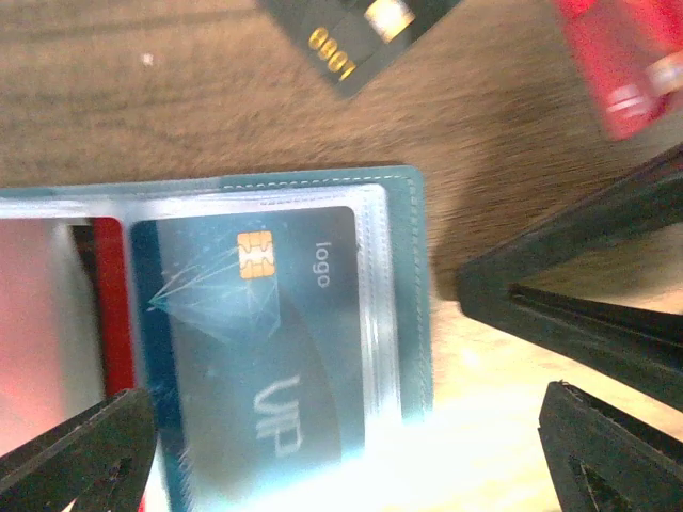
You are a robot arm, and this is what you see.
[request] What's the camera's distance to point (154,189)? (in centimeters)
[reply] 11.7 centimeters.
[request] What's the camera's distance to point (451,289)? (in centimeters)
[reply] 13.3 centimeters.
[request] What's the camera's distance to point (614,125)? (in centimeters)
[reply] 13.5 centimeters.
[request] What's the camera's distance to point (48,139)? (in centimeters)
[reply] 11.2 centimeters.
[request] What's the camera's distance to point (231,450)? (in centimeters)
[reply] 12.7 centimeters.
